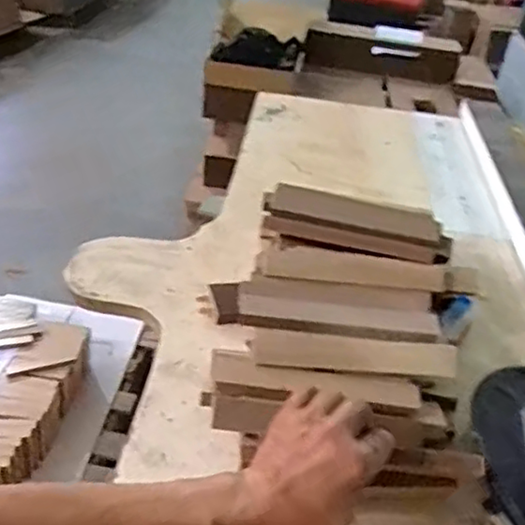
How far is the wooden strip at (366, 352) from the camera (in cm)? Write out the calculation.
Edge pixels: (250, 346), (457, 363)
Real span: about 18.4 cm
Span in the image = sqrt((457 - 250)^2 + (363 - 346)^2) = 208 px
Focal length: about 670 px
Depth = focal length * real span / span in the image = 670 * 18.4 / 208 = 59.3 cm
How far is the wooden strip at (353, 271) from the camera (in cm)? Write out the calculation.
Edge pixels: (258, 258), (445, 276)
Real span: about 18.7 cm
Span in the image = sqrt((445 - 258)^2 + (276 - 258)^2) = 188 px
Depth = focal length * real span / span in the image = 670 * 18.7 / 188 = 66.6 cm
